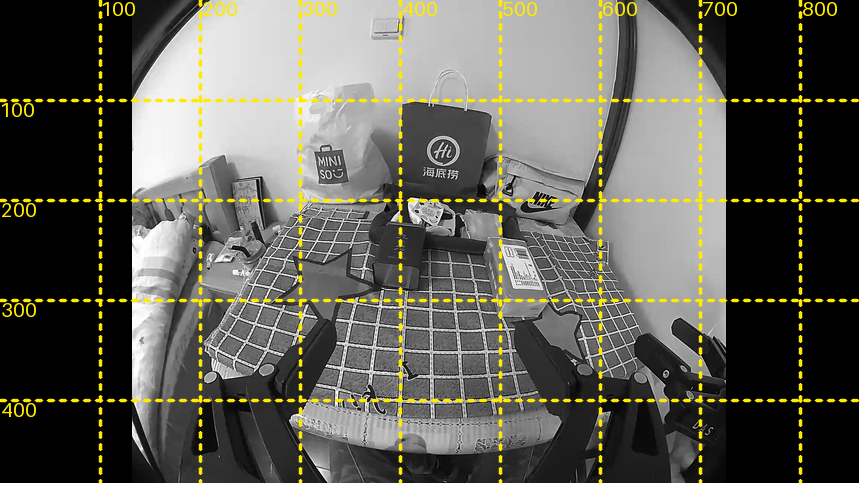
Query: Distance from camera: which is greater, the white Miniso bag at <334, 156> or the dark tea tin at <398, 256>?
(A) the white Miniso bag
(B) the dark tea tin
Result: A
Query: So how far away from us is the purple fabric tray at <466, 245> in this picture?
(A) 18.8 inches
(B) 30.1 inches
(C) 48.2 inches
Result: A
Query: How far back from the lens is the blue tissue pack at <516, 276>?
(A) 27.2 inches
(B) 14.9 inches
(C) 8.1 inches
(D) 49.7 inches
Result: B
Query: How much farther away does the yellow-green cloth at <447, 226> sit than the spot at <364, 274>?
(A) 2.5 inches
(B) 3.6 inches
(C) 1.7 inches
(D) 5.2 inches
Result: B
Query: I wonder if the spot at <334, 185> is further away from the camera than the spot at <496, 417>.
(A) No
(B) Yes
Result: B
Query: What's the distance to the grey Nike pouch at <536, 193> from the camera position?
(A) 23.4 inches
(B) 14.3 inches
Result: A
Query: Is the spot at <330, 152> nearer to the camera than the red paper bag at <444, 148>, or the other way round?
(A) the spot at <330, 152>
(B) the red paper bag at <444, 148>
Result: A
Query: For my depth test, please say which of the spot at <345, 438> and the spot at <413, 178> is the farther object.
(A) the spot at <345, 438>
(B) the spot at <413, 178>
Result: B
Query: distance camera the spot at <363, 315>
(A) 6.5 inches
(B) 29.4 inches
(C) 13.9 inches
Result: C
